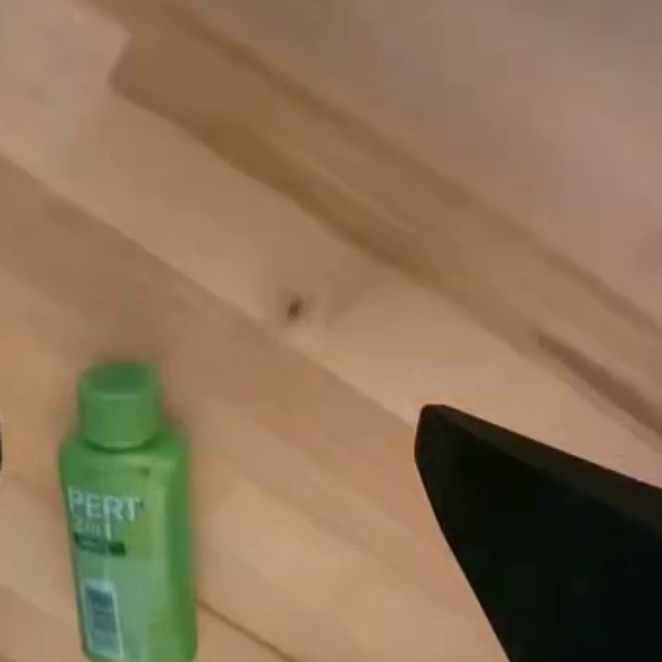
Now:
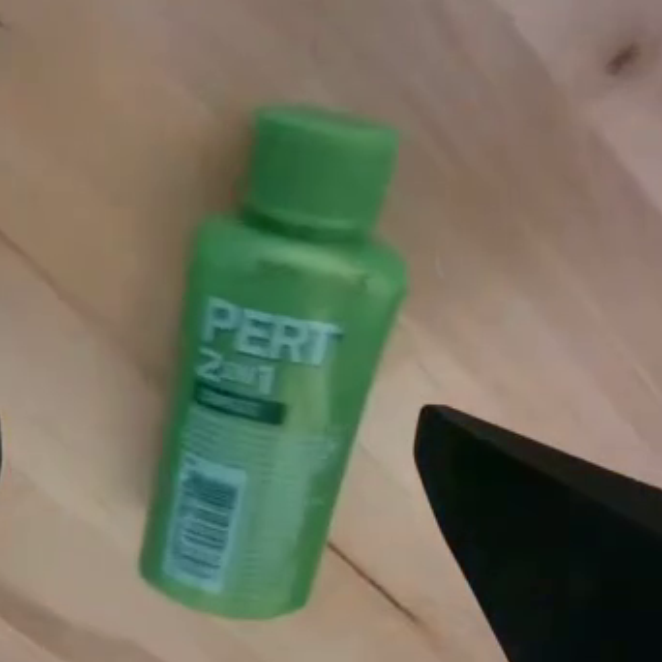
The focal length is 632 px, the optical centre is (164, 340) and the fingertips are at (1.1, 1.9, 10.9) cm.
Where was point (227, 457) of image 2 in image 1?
[101, 576]
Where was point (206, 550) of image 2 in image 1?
[108, 634]
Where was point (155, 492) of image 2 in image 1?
[76, 598]
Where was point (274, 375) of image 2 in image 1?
[110, 528]
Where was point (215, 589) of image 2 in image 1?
[120, 658]
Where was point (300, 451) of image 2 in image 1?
[140, 570]
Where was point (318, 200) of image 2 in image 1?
[113, 432]
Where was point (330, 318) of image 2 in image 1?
[132, 494]
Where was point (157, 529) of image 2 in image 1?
[82, 621]
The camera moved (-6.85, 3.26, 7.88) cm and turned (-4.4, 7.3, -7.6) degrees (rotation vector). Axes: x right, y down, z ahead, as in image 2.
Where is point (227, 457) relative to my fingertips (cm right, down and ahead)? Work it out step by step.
Same point in image 1: (101, 576)
Lens distortion: small
With the camera's turn undone = (101, 576) rotated by (4.4, -7.3, 7.6) degrees = (-7, 512)
Shift in x = -7 − 227 = -234 px
Pixels from centre = -7 − 164 = -171 px
Depth = (focal length × move right − pixels from centre × move ahead) ÷ shift = (632 × (-6.85) − (-171) × 7.88) ÷ (-234) = (-4329.2 − (-1347.48)) ÷ (-234) = -2981.72 ÷ (-234) = 12.7 cm
Right of the camera = (x − centre x) × depth ÷ focal length = (227 − 164) × 12.7 ÷ 632 = 1.3 cm
Down from the camera = (y − centre y) × depth ÷ focal length = (457 − 340) × 12.7 ÷ 632 = 2.4 cm
From the fingertips = (right, down, depth) − fingertips = (1.3, 2.4, 12.7) − (1.1, 1.9, 10.9) = (0.2, 0.5, 1.8) cm
Between the fingers? maybe
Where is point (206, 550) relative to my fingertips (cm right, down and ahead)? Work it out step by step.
Same point in image 1: (108, 634)
Lens distortion: small
With the camera's turn undone = (108, 634) rotated by (4.4, -7.3, 7.6) degrees = (-6, 568)
Shift in x = -6 − 206 = -212 px
Pixels from centre = -6 − 164 = -170 px
Depth = (focal length × move right − pixels from centre × move ahead) ÷ shift = (632 × (-6.85) − (-170) × 7.88) ÷ (-212) = (-4329.2 − (-1339.6)) ÷ (-212) = -2989.6 ÷ (-212) = 14.1 cm
Right of the camera = (x − centre x) × depth ÷ focal length = (206 − 164) × 14.1 ÷ 632 = 0.9 cm
Down from the camera = (y − centre y) × depth ÷ focal length = (550 − 340) × 14.1 ÷ 632 = 4.7 cm
From the fingertips = (right, down, depth) − fingertips = (0.9, 4.7, 14.1) − (1.1, 1.9, 10.9) = (-0.2, 2.8, 3.2) cm
Between the fingers? no
